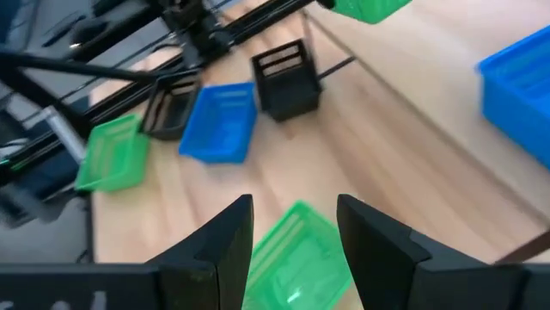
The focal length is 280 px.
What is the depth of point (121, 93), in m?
0.717
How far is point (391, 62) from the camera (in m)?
0.321
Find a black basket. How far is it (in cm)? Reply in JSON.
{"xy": [176, 89], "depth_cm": 66.0}
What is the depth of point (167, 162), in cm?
56.1
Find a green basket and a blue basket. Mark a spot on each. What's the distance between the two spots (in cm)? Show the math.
Green basket: at (112, 145), depth ≈ 62.2 cm
Blue basket: at (220, 125), depth ≈ 56.7 cm
Difference across the image ≈ 25.6 cm
Depth difference = 62.2 - 56.7 = 5.5 cm
Total distance = √(difference across the image² + depth difference²) = √(25.6² + 5.5²) = 26.2 cm
